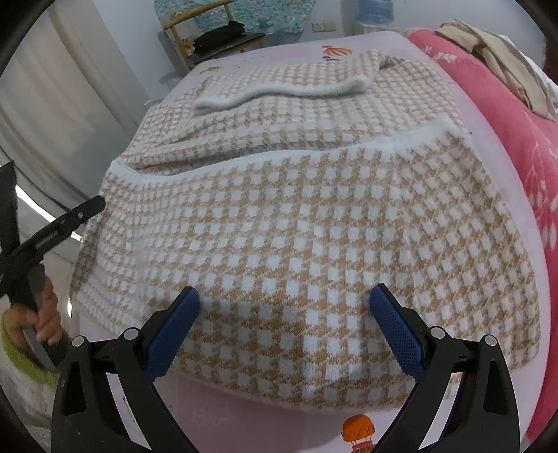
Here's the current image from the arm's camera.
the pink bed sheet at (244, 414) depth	9.2 centimetres
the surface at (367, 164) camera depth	12.1 centimetres
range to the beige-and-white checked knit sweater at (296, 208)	12.8 centimetres
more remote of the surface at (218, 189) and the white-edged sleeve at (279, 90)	the white-edged sleeve at (279, 90)
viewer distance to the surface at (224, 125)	17.0 centimetres
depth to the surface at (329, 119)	14.7 centimetres
